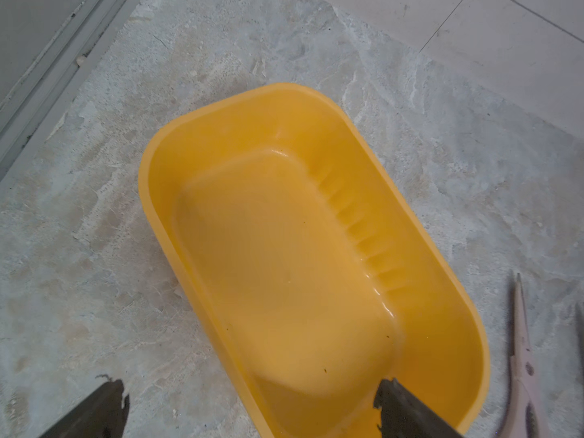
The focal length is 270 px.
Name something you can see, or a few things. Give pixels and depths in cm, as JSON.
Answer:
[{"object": "yellow storage box", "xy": [295, 244], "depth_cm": 24.0}]

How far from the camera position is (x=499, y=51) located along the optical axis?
0.41 meters

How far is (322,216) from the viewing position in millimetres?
259

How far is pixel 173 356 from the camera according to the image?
176mm

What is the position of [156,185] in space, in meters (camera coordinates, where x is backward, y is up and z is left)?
(-0.177, 0.022, 0.094)

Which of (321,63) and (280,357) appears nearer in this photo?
(280,357)

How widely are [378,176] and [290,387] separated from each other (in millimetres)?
162

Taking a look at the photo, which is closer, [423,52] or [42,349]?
[42,349]

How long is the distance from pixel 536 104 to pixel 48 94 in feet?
1.98

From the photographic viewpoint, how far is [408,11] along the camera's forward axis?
389 mm

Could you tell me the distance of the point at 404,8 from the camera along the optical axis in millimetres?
388

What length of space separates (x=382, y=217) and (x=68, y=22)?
35.8 cm

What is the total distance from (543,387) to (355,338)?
202mm

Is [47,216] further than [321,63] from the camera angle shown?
No

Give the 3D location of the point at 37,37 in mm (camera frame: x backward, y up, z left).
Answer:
(-247, 171, 255)

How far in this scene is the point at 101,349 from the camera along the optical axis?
0.16 meters

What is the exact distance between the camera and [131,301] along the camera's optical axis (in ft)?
0.58

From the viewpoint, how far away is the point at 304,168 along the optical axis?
26.4 centimetres
